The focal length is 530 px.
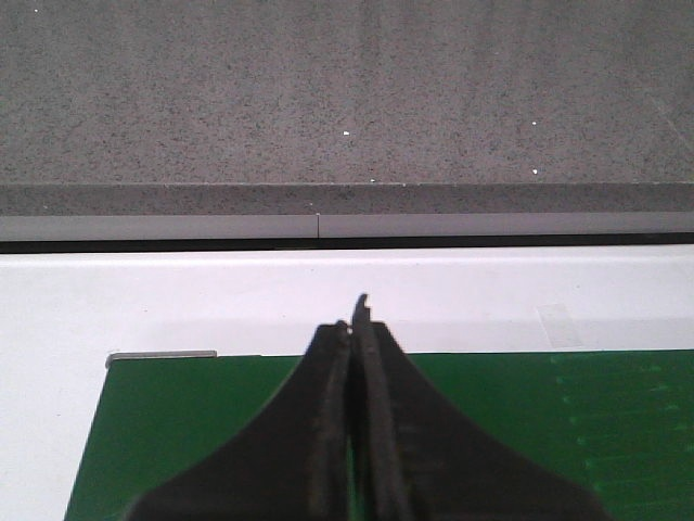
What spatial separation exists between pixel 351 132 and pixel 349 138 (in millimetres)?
10

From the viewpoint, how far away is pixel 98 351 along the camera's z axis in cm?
46.6

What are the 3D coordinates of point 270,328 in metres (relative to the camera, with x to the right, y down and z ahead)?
(-0.071, 0.084, 0.489)

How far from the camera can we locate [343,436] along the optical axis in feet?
0.28

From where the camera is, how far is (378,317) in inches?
19.83

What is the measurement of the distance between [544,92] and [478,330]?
295mm

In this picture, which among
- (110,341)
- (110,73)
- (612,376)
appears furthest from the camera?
(110,73)

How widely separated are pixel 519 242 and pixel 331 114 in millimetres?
245

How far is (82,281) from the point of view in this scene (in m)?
0.52

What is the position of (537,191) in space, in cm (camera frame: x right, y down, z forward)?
(17.9, -4.2, 50.5)

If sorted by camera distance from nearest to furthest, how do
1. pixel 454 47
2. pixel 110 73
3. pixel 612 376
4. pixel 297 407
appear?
1. pixel 297 407
2. pixel 612 376
3. pixel 110 73
4. pixel 454 47

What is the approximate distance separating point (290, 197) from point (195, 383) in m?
0.19

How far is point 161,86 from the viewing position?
0.59 metres

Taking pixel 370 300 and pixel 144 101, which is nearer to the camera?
pixel 370 300

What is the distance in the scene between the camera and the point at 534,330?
0.50 m

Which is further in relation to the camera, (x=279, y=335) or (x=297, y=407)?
(x=279, y=335)

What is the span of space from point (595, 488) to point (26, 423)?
41.7 centimetres

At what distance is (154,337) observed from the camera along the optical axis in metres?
0.48

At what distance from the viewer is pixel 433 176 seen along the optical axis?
50.1cm

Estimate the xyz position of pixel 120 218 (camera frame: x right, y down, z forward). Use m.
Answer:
(-0.219, -0.017, 0.517)

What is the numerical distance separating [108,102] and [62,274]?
0.603ft

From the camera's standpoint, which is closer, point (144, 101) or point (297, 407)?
point (297, 407)

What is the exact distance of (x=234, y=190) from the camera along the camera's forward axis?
0.49 meters
